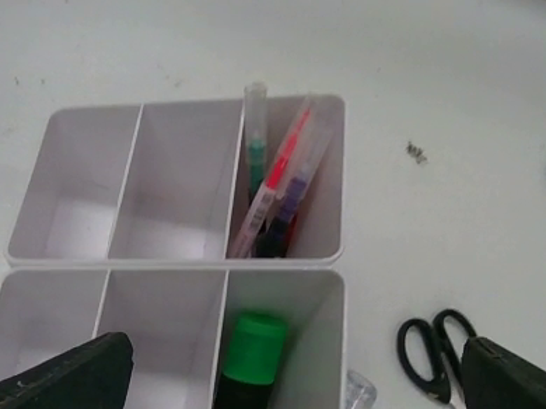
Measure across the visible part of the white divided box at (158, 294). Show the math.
True span ≈ 15.7 cm
Edges: (1, 286), (345, 304)
Span in pixels = √((345 - 1)² + (304 - 286)²) = 344 px
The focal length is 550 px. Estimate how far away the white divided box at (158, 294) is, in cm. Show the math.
Depth = focal length · true span / span in pixels = 550 · 15.7 / 344 = 25.1 cm
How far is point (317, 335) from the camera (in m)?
0.248
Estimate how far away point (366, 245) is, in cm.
40.2
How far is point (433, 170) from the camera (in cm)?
45.2
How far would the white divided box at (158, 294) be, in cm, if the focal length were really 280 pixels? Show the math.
Depth = focal length · true span / span in pixels = 280 · 15.7 / 344 = 12.8 cm
